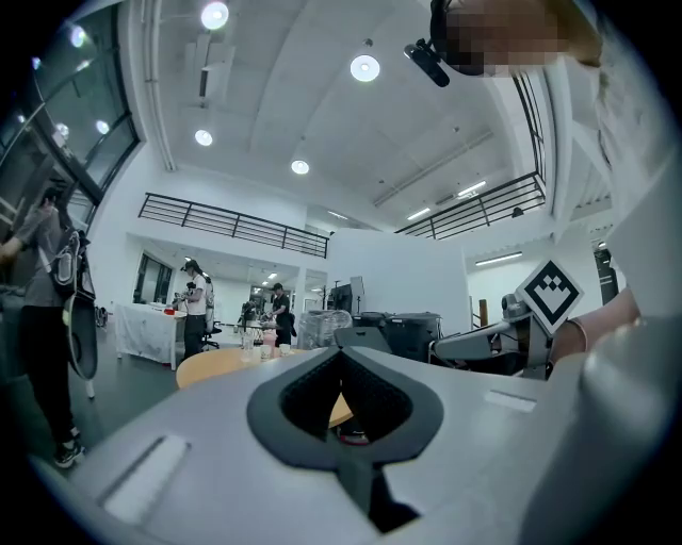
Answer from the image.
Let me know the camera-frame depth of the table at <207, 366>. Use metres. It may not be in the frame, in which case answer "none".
0.57 metres

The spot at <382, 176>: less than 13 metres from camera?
yes

